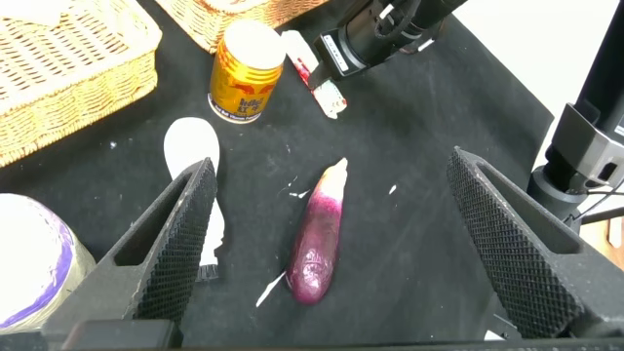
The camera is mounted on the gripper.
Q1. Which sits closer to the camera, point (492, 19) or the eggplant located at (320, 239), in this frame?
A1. The eggplant located at (320, 239)

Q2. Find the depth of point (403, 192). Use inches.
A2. 15.9 inches

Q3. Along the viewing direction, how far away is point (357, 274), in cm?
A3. 32.9 centimetres

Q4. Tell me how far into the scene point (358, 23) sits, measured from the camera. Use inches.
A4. 12.3 inches

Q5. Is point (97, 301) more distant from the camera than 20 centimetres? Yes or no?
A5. No

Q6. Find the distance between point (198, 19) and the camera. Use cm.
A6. 34.9 centimetres

